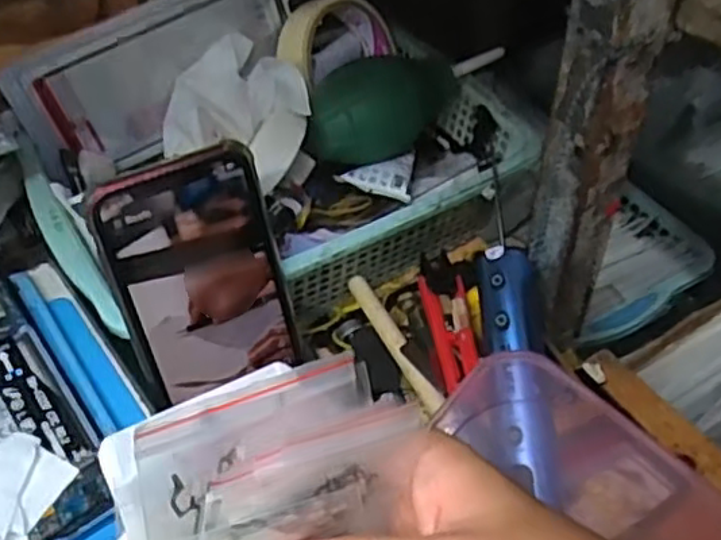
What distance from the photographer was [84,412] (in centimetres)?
36.5

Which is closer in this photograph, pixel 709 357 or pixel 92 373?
pixel 92 373

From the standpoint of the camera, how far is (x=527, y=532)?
250 mm

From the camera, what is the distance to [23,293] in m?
0.415

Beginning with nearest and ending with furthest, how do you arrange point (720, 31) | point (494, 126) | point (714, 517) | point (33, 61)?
1. point (720, 31)
2. point (714, 517)
3. point (33, 61)
4. point (494, 126)

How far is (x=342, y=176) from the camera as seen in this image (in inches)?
18.01

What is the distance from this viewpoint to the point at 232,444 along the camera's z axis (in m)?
0.241

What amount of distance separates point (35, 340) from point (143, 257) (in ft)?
0.300

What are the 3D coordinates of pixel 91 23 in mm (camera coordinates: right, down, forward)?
(-155, -142, 452)

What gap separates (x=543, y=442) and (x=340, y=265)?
14.4cm

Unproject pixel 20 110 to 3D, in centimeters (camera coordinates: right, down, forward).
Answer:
(-19.3, -9.1, 44.6)

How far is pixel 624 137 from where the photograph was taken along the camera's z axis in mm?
343

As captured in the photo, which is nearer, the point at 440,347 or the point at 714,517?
the point at 714,517

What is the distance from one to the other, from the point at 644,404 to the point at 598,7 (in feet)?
0.701

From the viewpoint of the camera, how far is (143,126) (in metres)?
0.490

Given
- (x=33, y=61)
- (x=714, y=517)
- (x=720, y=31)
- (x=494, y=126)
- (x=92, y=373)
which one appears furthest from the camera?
(x=494, y=126)

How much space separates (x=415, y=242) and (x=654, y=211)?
298mm

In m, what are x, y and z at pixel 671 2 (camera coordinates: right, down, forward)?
(0.121, -0.104, 0.303)

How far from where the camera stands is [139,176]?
331 mm

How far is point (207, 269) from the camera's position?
1.178 feet

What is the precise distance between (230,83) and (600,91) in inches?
9.17

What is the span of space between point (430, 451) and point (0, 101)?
12.78 inches

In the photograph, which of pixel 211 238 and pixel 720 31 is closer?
pixel 720 31
